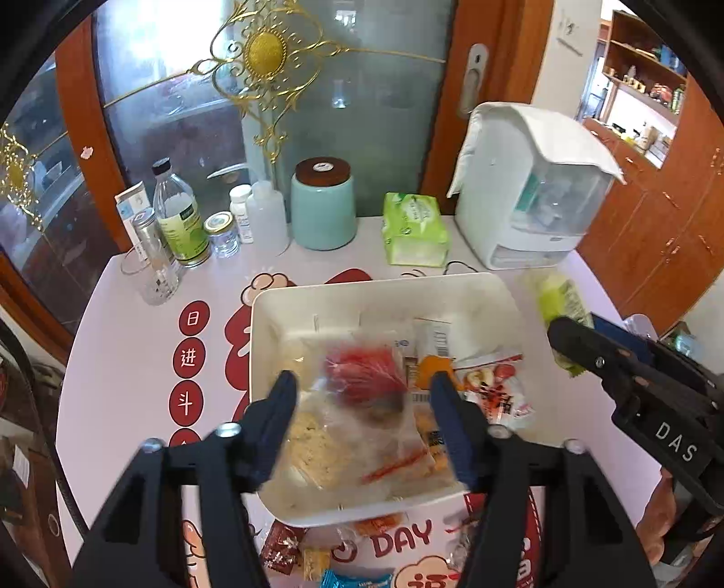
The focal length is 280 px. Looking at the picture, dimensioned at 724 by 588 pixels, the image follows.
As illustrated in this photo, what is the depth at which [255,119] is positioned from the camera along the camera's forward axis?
35.5 cm

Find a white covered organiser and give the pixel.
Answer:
(530, 190)

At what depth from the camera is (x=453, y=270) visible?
462mm

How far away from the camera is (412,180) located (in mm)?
530

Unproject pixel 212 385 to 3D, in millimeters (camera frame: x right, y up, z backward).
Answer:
(-190, -102, -314)

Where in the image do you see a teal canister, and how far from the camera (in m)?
(322, 203), 0.390 m

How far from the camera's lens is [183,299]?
1.271ft

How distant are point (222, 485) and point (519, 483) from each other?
75mm

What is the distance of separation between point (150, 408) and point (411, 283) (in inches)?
15.21

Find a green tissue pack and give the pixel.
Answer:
[414,228]

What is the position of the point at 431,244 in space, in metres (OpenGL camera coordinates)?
(0.112, 0.098, -0.421)

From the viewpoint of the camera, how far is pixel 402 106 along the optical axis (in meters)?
0.392

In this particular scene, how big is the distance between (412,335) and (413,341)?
0.036 m

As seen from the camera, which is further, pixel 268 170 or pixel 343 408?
pixel 268 170

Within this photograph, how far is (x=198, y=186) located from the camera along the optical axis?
0.414m

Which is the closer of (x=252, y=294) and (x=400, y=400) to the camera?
(x=400, y=400)

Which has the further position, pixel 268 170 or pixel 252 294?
pixel 268 170

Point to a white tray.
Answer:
[272, 325]

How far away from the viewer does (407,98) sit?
0.378 metres

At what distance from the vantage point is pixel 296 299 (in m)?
0.317

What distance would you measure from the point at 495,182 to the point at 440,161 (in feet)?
0.491
